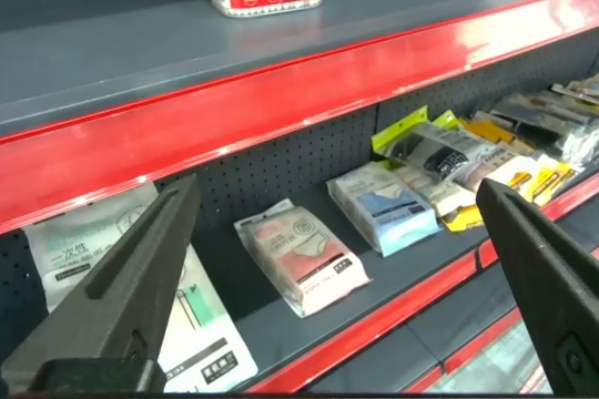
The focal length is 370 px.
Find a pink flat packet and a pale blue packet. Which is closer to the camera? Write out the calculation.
Pink flat packet: at (304, 261), depth ≈ 58.1 cm
Pale blue packet: at (386, 211), depth ≈ 64.7 cm
Depths: 58.1 < 64.7
Closer to the camera: pink flat packet
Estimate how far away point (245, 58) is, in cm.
21.8
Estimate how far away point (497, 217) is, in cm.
11.9
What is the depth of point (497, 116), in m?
0.866
